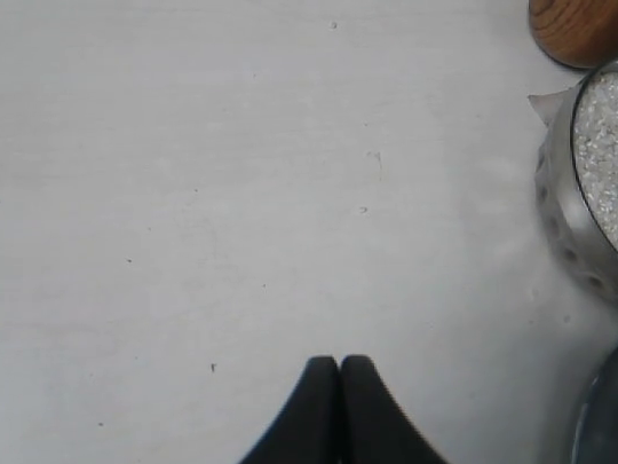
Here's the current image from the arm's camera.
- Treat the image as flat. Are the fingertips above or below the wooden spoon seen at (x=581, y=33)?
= Below
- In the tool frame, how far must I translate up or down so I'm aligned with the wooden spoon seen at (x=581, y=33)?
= Up: 73 mm
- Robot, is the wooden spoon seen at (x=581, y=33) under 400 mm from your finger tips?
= Yes
